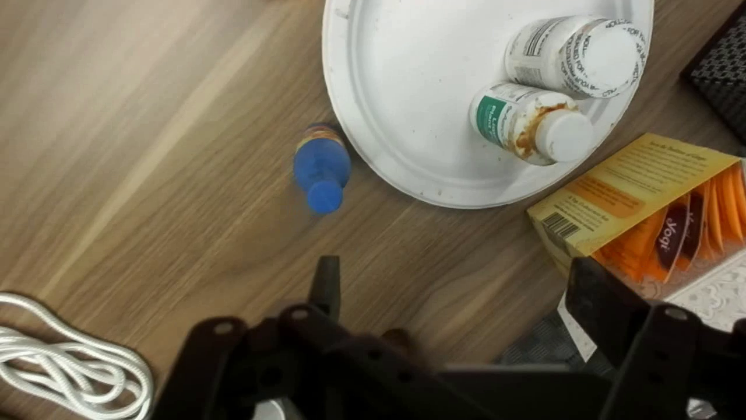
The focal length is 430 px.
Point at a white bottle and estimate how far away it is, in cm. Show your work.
Location: (529, 120)
Endpoints: (525, 160), (539, 89)
Apparent span = sqrt((539 - 525)^2 + (160 - 89)^2) = 72 px
Actual span ≈ 3.9 cm
Distance from the camera = focal length * actual span / apparent span = 430 * 3.9 / 72 = 23.3 cm
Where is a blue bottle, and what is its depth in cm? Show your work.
Location: (322, 165)
Endpoints: (293, 160), (348, 176)
Apparent span = sqrt((348 - 293)^2 + (176 - 160)^2) = 57 px
Actual span ≈ 3.2 cm
Distance from the camera = focal length * actual span / apparent span = 430 * 3.2 / 57 = 24.1 cm
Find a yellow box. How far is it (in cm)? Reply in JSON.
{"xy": [656, 170], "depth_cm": 29.2}
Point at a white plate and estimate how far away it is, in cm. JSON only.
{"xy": [412, 50], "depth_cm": 28.4}
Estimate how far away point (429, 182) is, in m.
0.301
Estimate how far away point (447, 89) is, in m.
0.297
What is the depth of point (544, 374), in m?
0.095
